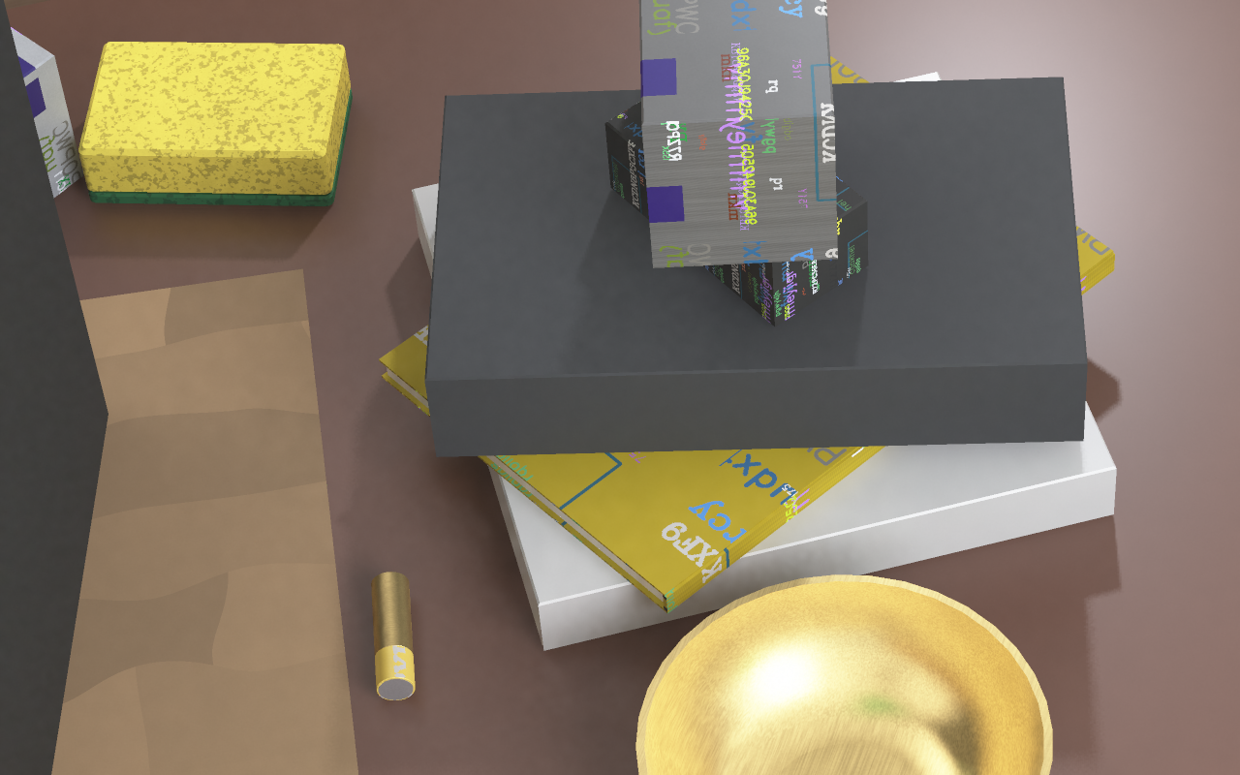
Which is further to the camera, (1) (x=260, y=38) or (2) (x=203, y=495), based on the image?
(1) (x=260, y=38)

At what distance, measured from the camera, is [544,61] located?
158.6cm

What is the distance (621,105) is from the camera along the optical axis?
144.6 cm

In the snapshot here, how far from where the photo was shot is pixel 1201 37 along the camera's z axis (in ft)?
5.156

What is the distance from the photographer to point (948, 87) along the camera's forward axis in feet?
4.729

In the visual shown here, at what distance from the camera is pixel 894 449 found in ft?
4.580

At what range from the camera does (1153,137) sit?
1535 mm

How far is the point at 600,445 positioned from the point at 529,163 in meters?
0.119

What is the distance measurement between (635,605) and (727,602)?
0.036m

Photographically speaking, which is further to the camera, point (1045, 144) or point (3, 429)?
point (1045, 144)

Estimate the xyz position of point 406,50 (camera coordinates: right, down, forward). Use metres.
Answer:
(-0.092, -0.144, 1.596)

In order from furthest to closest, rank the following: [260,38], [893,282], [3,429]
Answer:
[260,38], [893,282], [3,429]

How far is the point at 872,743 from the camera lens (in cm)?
133.8

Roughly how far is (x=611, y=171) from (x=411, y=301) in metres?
0.131

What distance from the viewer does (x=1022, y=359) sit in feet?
4.421

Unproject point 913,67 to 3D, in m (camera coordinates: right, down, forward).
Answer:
(0.124, -0.135, 1.570)

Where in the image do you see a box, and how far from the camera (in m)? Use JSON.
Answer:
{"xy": [696, 356], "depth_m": 1.358}

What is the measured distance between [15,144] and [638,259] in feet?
0.776
